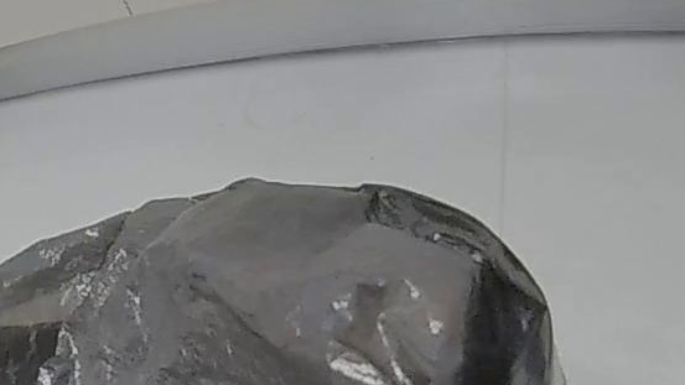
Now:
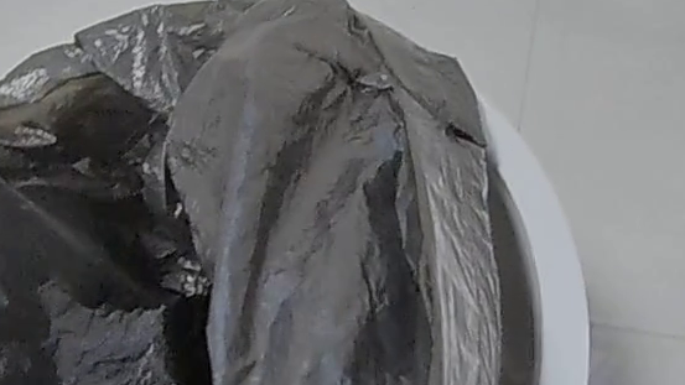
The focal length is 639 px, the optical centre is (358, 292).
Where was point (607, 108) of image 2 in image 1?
[593, 253]
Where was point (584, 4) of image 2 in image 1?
[554, 133]
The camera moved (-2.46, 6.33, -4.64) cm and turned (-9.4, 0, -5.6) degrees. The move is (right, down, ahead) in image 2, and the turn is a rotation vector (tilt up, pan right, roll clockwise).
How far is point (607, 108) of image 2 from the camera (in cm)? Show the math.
Match in image 1: (593, 253)
Lens distortion: too large to triangulate
Estimated depth ≈ 47.6 cm
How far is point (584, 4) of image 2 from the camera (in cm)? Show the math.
Match in image 1: (554, 133)
Lens distortion: too large to triangulate
Estimated depth ≈ 53.7 cm
